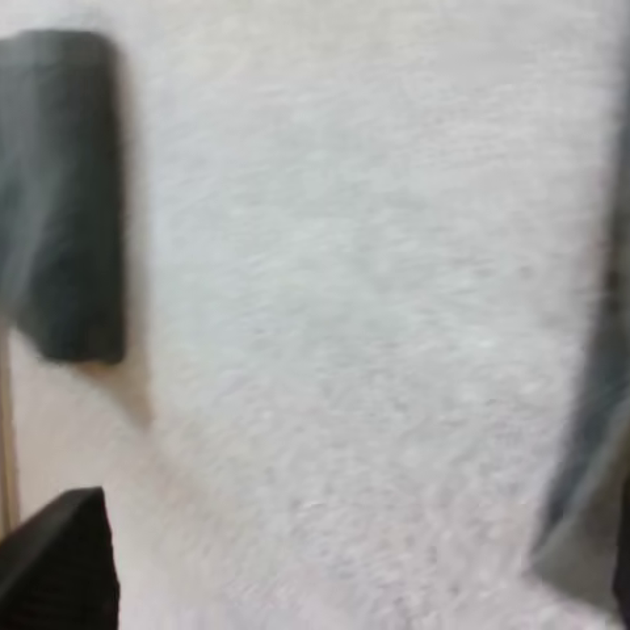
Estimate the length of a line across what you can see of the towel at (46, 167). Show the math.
Actual size ~ 15.1 cm
Endpoints: (45, 32), (48, 358)
Size in the image = sqrt((48 - 45)**2 + (358 - 32)**2) = 326 px
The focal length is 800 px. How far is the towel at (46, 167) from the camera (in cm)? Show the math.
Depth = focal length * actual size / size in the image = 800 * 15.1 / 326 = 37.1 cm
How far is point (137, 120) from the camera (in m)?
0.35
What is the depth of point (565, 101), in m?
0.18
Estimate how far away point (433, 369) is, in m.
0.23
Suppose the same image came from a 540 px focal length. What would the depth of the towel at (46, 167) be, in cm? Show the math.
Depth = focal length * actual size / size in the image = 540 * 15.1 / 326 = 25.0 cm
